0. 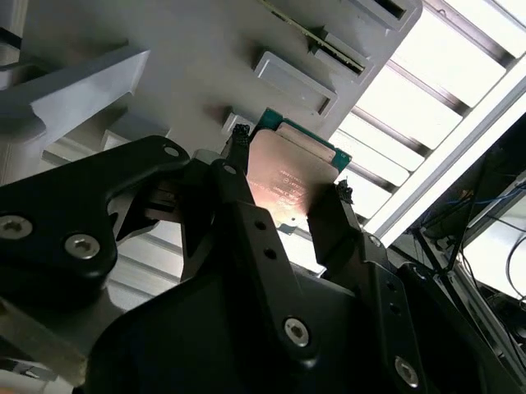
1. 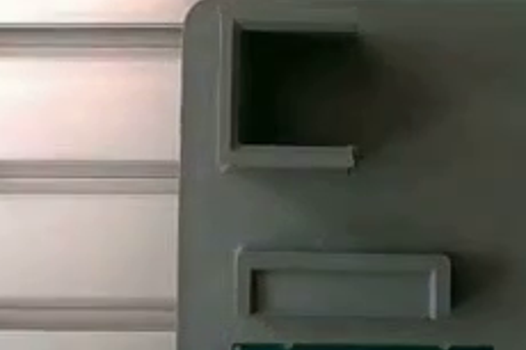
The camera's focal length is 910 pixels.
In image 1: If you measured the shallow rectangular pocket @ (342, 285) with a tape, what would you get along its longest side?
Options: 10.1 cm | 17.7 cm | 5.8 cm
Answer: 5.8 cm
